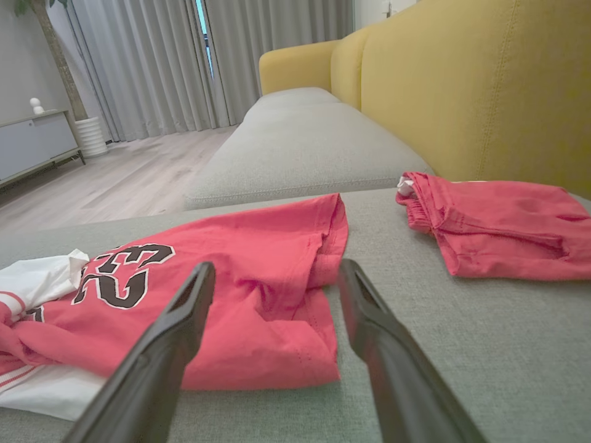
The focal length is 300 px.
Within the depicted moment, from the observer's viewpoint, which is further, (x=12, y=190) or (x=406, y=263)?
(x=12, y=190)

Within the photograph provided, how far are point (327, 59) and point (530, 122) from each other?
2325mm

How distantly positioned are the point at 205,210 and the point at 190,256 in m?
0.226

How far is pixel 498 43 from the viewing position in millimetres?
510

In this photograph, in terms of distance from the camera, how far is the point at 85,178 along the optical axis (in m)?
2.289

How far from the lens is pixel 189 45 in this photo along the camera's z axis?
3.289m

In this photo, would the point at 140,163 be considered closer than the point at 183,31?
Yes

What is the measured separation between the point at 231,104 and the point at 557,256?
3.704 meters

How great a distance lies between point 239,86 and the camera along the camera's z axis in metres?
3.480

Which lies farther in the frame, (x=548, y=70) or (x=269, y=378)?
(x=548, y=70)

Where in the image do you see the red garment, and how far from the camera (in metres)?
(505, 227), 0.263 metres

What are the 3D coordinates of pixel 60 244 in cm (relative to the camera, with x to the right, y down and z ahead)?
(-32.8, 3.1, 39.5)

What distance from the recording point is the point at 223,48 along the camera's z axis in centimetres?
332.2

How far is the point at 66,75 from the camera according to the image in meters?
2.765

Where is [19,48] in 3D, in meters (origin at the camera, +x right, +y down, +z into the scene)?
(-2.400, -1.518, 2.485)

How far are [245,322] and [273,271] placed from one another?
0.048 metres

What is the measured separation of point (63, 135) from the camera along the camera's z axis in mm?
2469

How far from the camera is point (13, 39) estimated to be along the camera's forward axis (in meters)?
2.443
